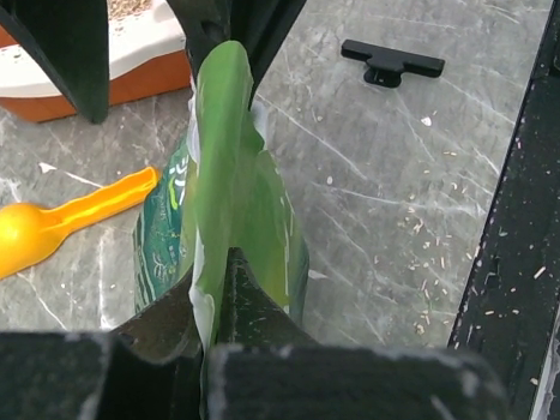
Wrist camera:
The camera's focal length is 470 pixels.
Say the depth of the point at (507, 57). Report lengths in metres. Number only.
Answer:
0.460
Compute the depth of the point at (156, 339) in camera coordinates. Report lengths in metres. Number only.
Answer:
0.076
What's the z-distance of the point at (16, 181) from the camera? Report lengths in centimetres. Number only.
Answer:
47.4
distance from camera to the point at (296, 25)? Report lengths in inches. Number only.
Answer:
20.0
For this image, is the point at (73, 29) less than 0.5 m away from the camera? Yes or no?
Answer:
yes
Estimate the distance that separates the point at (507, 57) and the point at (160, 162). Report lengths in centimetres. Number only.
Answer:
35.1
